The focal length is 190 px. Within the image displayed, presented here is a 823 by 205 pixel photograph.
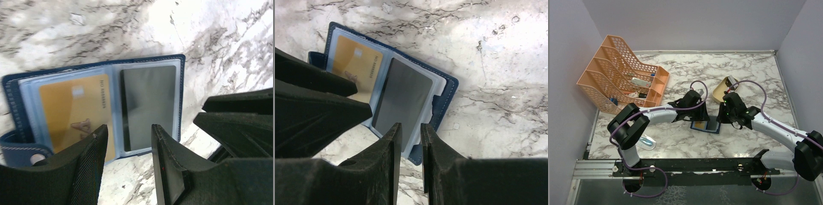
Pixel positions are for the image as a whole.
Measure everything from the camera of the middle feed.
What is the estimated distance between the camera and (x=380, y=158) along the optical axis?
0.261ft

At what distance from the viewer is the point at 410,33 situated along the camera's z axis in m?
0.188

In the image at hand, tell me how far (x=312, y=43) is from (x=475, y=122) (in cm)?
21.0

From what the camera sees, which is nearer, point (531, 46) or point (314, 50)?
point (531, 46)

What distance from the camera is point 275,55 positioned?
144 mm

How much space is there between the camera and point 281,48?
0.809ft

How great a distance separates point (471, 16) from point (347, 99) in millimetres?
131

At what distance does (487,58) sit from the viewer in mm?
171

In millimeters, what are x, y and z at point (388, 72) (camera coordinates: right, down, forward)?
(-24, -30, 194)

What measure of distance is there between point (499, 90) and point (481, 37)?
52 millimetres

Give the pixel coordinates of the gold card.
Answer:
[355,62]

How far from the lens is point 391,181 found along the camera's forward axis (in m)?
0.090

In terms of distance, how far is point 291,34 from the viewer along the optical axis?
235 millimetres

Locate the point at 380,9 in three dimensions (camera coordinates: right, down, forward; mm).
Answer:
(-31, -94, 191)

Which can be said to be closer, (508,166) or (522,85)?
(508,166)

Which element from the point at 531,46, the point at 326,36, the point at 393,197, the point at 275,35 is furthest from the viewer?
the point at 275,35

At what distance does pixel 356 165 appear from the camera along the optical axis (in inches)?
2.77

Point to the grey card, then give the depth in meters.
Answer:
(404, 96), 0.190 meters

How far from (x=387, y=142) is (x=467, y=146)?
12.9 cm
